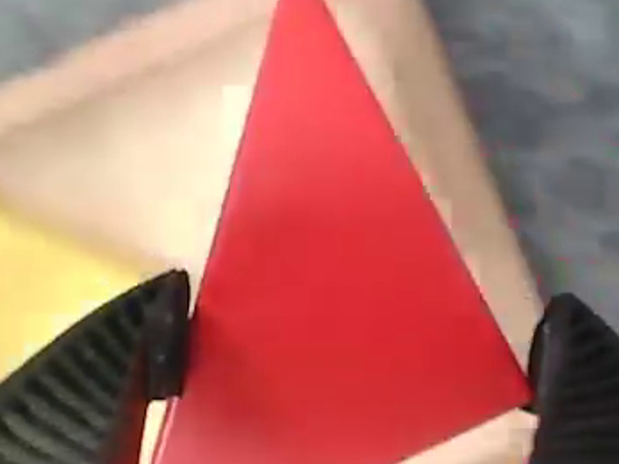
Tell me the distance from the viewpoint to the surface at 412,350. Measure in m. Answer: About 0.125 m.
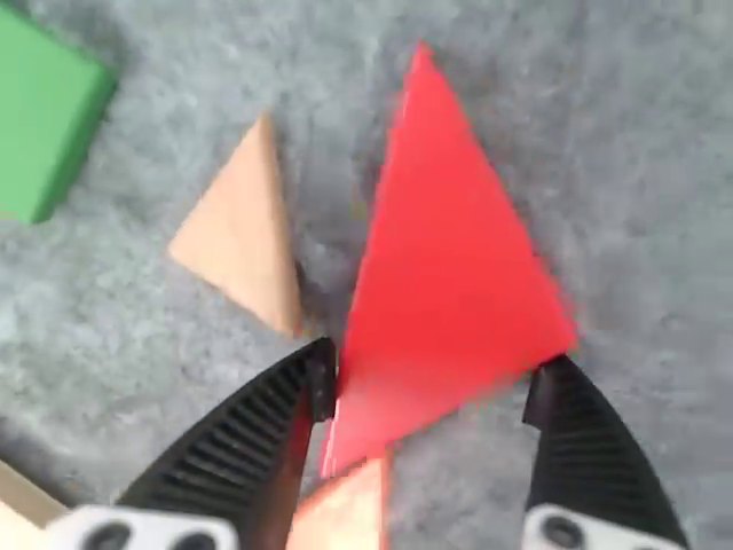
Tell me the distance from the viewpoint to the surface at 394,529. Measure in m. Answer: About 0.143 m.
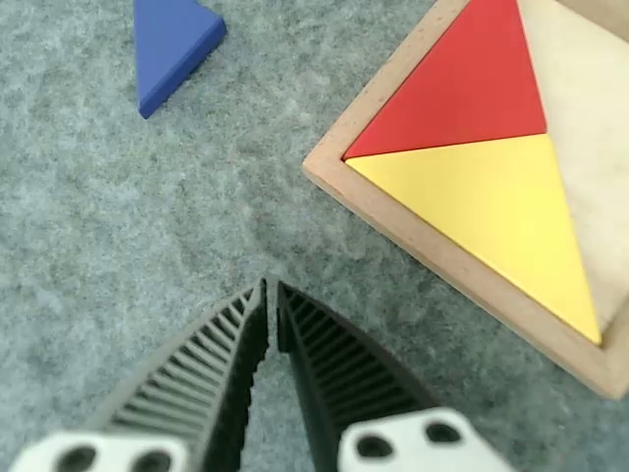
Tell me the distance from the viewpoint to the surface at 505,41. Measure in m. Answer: About 0.162 m.
